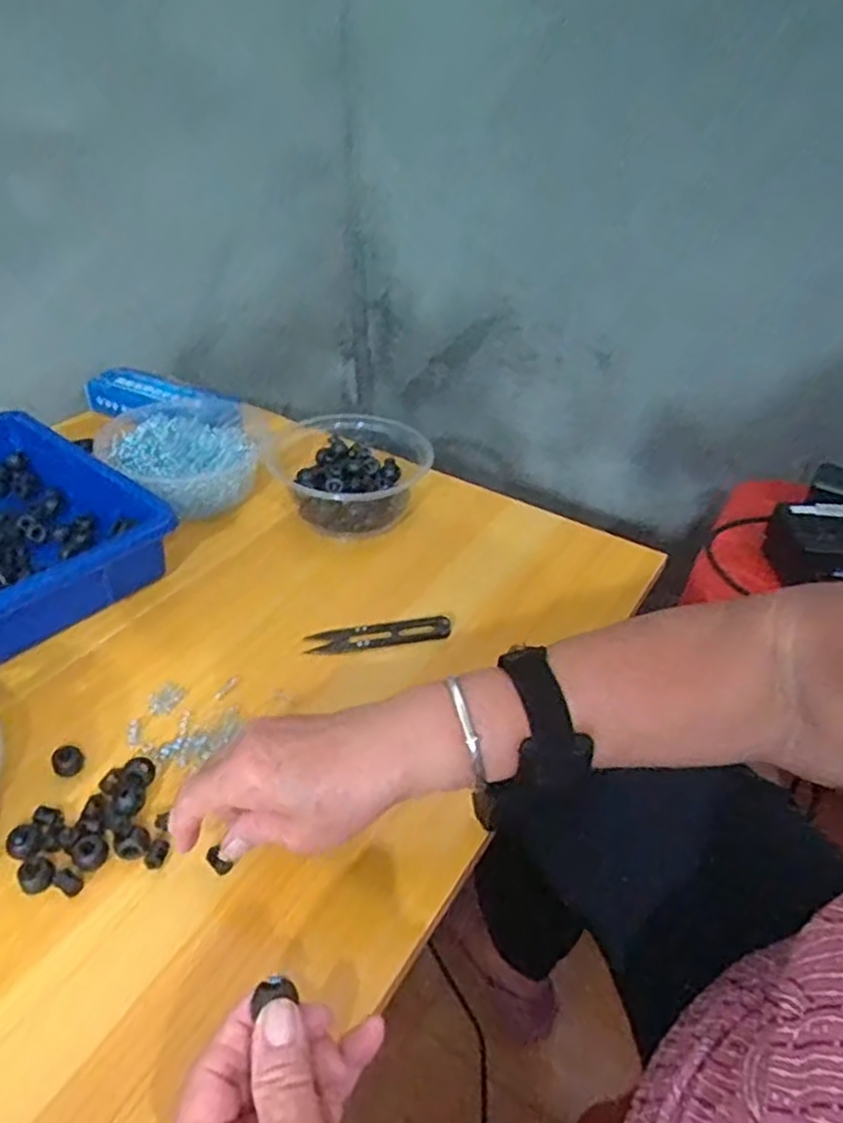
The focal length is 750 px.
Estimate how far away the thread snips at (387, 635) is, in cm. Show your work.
Edges: (306, 646), (451, 627)
Physical size: about 10.2 cm
Size in pixels = sqrt((451 - 306)^2 + (646 - 627)^2) = 146 px
Depth = focal length * physical size / size in pixels = 750 * 10.2 / 146 = 52.4 cm
